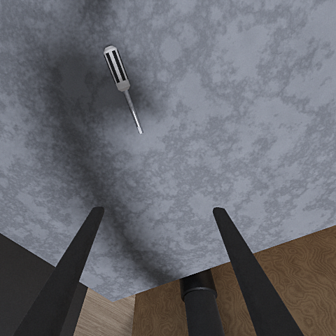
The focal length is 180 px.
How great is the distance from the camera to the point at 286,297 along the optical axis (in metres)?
0.400

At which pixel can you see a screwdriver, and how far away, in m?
[121,80], 0.192 m

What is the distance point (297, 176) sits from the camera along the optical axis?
0.964 ft

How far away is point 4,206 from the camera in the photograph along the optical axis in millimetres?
289

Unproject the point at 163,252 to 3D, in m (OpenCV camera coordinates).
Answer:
(-0.012, 0.180, 0.375)

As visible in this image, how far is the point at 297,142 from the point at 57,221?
16.43 inches

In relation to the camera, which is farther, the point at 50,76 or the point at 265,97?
the point at 265,97

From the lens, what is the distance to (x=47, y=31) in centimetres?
17.7

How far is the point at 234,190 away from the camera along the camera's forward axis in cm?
30.1

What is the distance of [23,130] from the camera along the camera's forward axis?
226mm

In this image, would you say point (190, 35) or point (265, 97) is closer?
point (190, 35)

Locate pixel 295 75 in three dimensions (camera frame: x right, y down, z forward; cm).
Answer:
(14.8, -10.9, 21.9)

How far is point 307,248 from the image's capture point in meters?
0.448

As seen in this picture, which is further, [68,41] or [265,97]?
[265,97]

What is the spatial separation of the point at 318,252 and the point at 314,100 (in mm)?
377

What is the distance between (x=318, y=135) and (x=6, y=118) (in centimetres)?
42.4

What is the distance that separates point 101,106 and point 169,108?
0.086 m

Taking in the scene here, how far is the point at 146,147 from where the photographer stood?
25.1 centimetres
